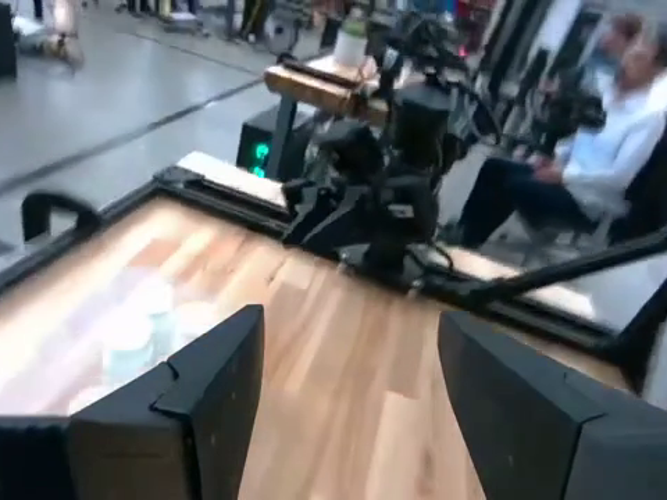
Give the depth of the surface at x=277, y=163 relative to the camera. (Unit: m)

1.930 m.

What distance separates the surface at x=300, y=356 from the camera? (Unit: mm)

507 mm.

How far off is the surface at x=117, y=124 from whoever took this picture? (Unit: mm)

3063 mm.

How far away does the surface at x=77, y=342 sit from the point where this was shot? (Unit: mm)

440 mm.

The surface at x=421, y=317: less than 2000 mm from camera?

Yes.

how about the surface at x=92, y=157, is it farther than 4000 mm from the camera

No.

